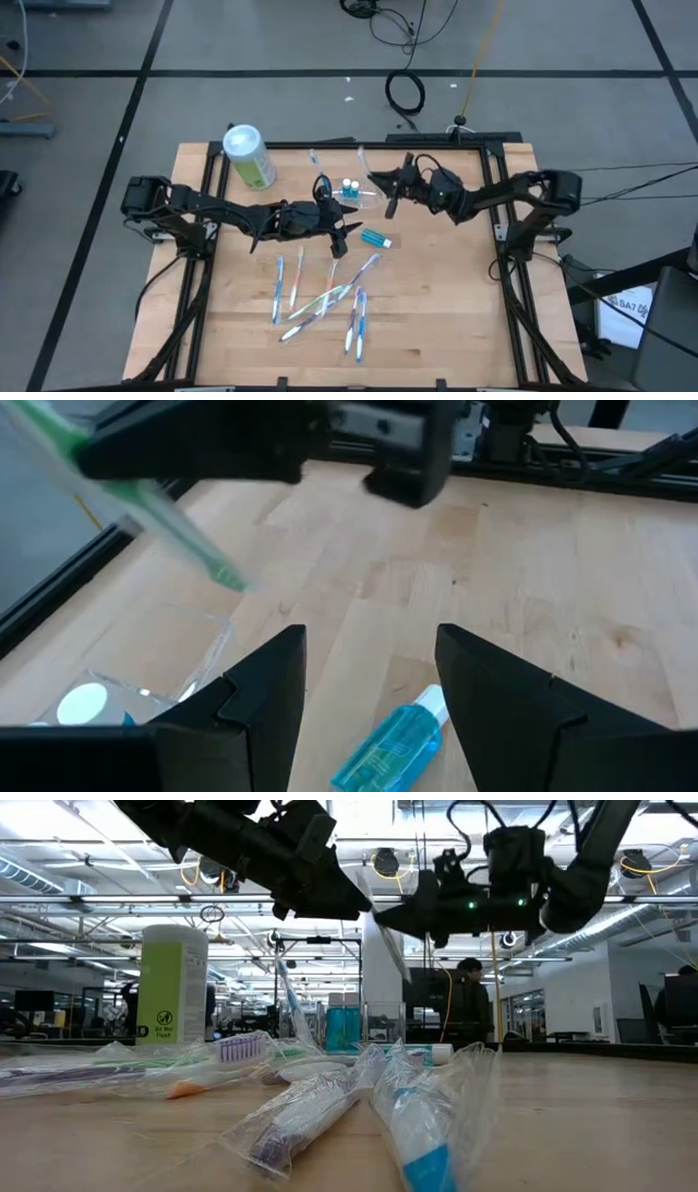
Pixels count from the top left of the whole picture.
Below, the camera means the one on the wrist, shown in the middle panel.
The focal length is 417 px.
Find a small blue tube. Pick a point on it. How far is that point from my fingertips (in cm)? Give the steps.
Where the fingertips would meet: at (369, 637), depth ≈ 11.0 cm
Small blue tube: at (392, 744), depth ≈ 24.2 cm
Forward = object depth − fingertip depth = 24.2 − 11.0 = 13.2 cm
Right of the fingertips ≈ 2.6 cm
Down from the fingertips ≈ 8.5 cm
Total distance = √(forward² + right² + down²) = √(13.2² + 2.6² + 8.5²) = 15.9 cm
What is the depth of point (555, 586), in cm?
35.3
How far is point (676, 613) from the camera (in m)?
0.324
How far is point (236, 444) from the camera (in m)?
0.156
